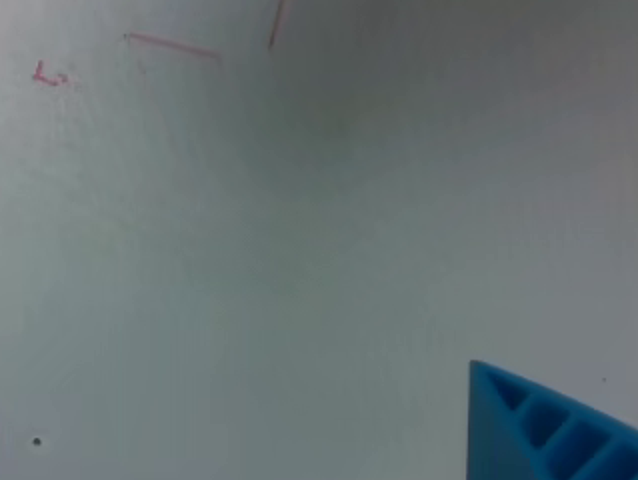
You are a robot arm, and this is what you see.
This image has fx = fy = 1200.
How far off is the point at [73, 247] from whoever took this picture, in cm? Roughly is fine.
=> Depth: 34 cm.
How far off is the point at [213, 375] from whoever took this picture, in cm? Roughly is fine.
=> Depth: 36 cm.
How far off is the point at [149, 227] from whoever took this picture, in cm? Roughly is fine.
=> Depth: 34 cm.
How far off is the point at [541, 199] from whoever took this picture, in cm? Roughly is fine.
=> Depth: 34 cm.
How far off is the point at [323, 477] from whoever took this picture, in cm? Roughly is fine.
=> Depth: 37 cm.
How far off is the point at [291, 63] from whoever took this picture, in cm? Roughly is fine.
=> Depth: 32 cm.
